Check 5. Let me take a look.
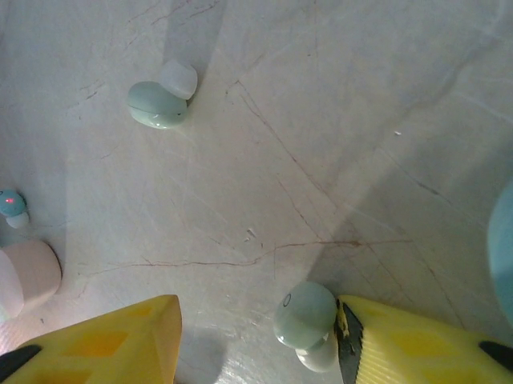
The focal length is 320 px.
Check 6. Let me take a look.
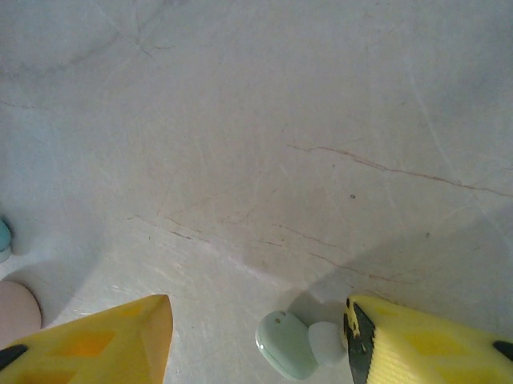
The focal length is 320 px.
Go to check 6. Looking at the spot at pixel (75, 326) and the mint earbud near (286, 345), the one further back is the mint earbud near (286, 345).
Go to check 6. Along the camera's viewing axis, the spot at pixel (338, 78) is 0.08 metres out.
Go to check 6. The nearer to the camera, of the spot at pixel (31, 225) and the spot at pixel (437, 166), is the spot at pixel (437, 166).
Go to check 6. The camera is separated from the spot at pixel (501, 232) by 0.07 metres.
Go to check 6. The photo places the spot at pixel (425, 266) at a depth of 0.08 metres.
